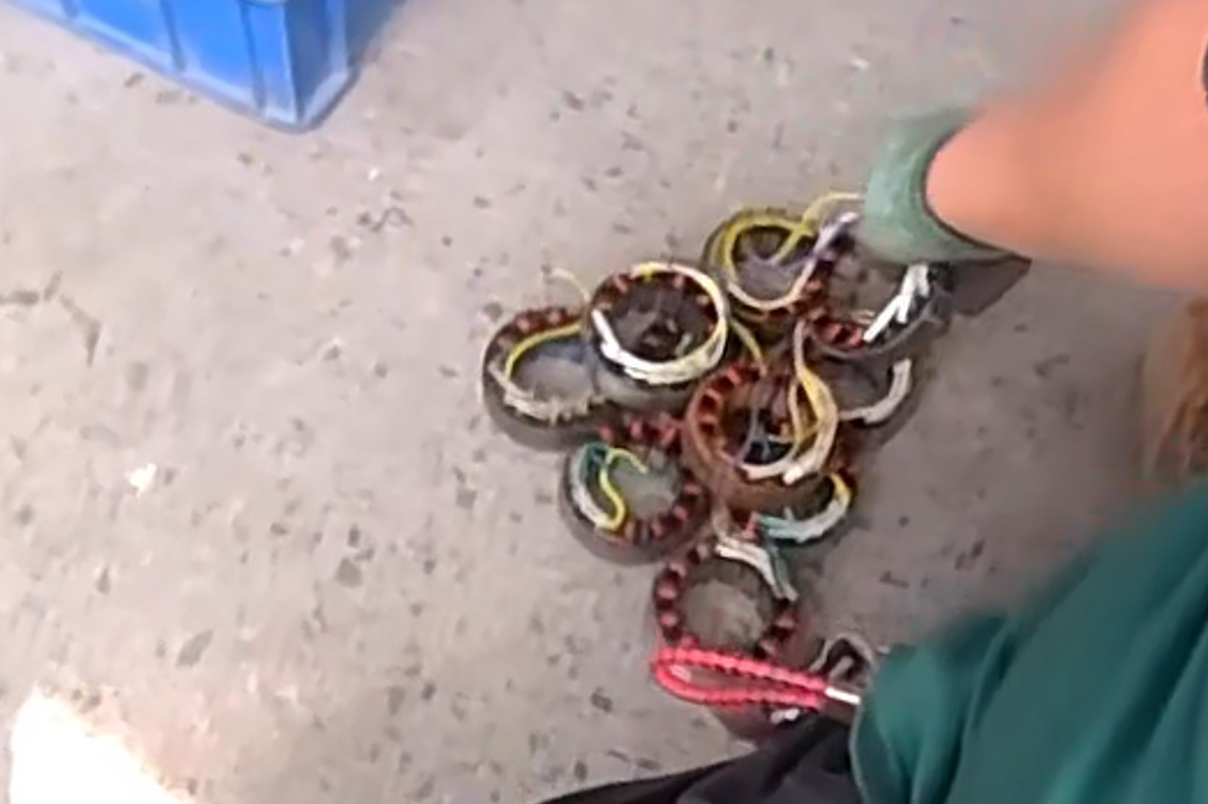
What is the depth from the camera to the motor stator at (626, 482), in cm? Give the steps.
Edge pixels: (559, 495), (709, 495)
Real size parallel to the image plane ≈ 9.0 cm
Size in pixels = 709 − 559 = 150 px
Focal length ≈ 1420 px
Distance from the camera = focal length × real size / size in pixels = 1420 × 9.0 / 150 = 85.2 cm
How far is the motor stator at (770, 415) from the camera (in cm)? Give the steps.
Edge pixels: (696, 478), (828, 383)
Real size parallel to the image plane ≈ 9.5 cm
Size in pixels = √((828 − 696)² + (478 − 383)²) = 163 px
Distance from the camera = focal length × real size / size in pixels = 1420 × 9.5 / 163 = 82.8 cm
